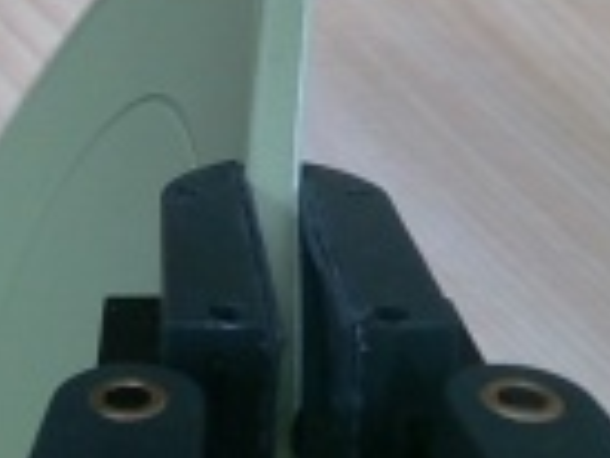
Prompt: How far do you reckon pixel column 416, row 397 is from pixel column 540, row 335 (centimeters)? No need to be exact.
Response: 15 cm

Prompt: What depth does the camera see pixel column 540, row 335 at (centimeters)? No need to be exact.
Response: 23 cm

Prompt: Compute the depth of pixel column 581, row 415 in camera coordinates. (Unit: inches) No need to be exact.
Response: 3 in

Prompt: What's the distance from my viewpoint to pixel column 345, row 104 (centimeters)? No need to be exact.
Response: 25 cm

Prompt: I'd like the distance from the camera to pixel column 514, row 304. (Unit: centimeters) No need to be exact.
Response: 23 cm

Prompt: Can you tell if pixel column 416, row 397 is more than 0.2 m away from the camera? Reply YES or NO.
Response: NO

